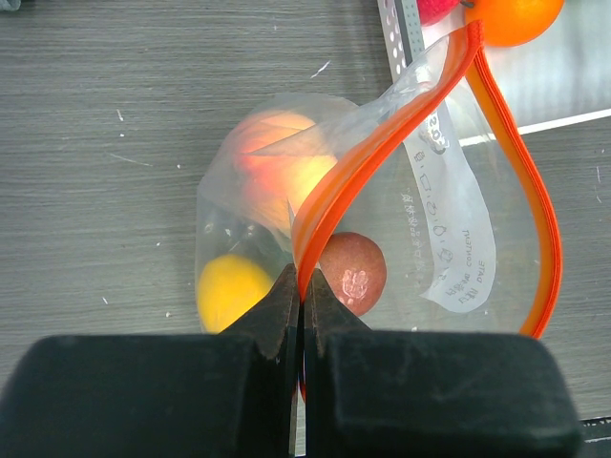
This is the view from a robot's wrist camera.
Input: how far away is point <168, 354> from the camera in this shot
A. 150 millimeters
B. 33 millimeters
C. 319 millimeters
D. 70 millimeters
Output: B. 33 millimeters
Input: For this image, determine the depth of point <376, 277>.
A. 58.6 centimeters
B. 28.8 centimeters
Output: B. 28.8 centimeters
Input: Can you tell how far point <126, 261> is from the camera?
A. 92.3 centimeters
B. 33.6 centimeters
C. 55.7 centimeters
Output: B. 33.6 centimeters
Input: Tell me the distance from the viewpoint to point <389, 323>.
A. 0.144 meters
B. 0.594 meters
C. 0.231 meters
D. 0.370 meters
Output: D. 0.370 meters
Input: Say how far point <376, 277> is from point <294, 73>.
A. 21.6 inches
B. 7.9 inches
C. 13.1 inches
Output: B. 7.9 inches
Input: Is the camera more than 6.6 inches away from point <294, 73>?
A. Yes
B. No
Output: A. Yes
